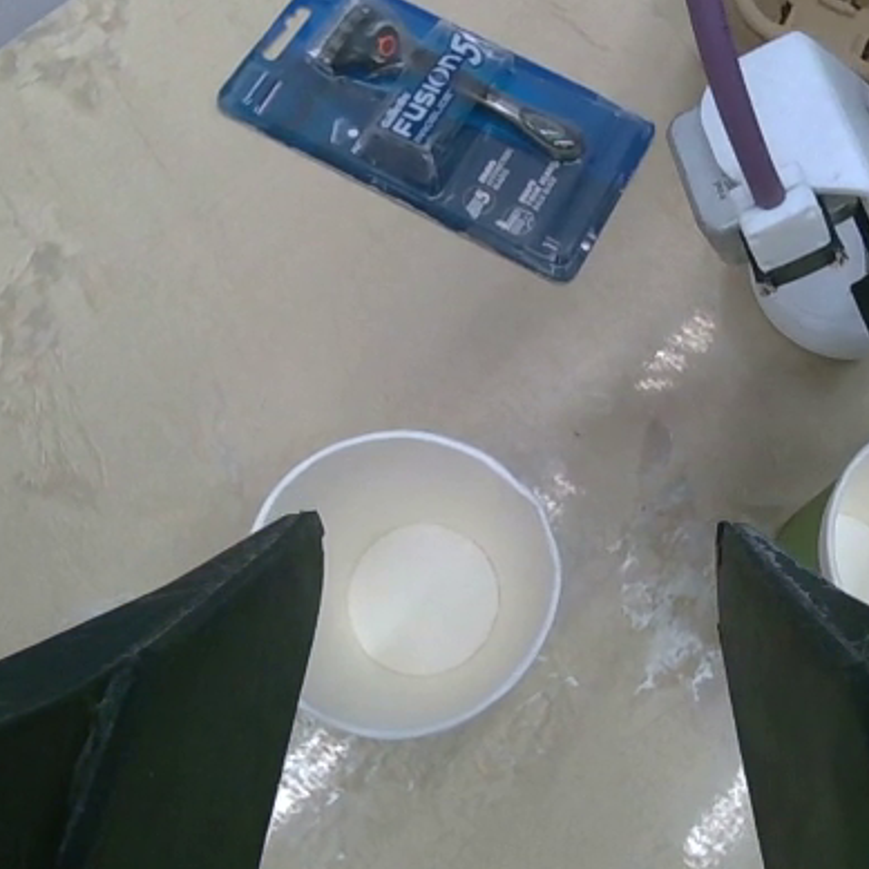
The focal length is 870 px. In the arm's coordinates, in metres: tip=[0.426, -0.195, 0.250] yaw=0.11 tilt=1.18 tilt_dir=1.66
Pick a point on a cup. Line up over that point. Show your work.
Cup: pixel (443, 557)
Going straight down, the gripper lands at: (511, 626)
Offset right in the picture ~ -0.028 m
Offset up in the picture ~ 0.028 m
Picture right, in the arm's axes = (cos(yaw), sin(yaw)) = (cos(0.11), sin(0.11)) = (0.994, 0.110)
Picture up, in the arm's axes = (-sin(yaw), cos(yaw)) = (-0.110, 0.994)
Move = offset right * picture right + offset up * picture up = -0.028 * (0.994, 0.110) + 0.028 * (-0.110, 0.994) = (-0.031, 0.025) m
New position = tip + move = (0.426, -0.195) + (-0.031, 0.025) = (0.395, -0.170) m
Distance to move = sqrt((-0.031)**2 + 0.025**2) = 0.040 m
Lined up before the move (within 0.02 m)? 0.040 >= 0.02, so no
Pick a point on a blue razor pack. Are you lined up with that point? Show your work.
Blue razor pack: pixel (363, 81)
Going straight down, the gripper lands at: (511, 626)
Offset right in the picture ~ -0.079 m
Offset up in the picture ~ 0.263 m
Picture right, in the arm's axes = (cos(yaw), sin(yaw)) = (cos(0.11), sin(0.11)) = (0.994, 0.110)
Picture up, in the arm's axes = (-sin(yaw), cos(yaw)) = (-0.110, 0.994)
Move = offset right * picture right + offset up * picture up = -0.079 * (0.994, 0.110) + 0.263 * (-0.110, 0.994) = (-0.107, 0.253) m
New position = tip + move = (0.426, -0.195) + (-0.107, 0.253) = (0.319, 0.058) m
Distance to move = sqrt((-0.107)**2 + 0.253**2) = 0.275 m
Lined up (within 0.02 m)? 0.275 >= 0.02, so no
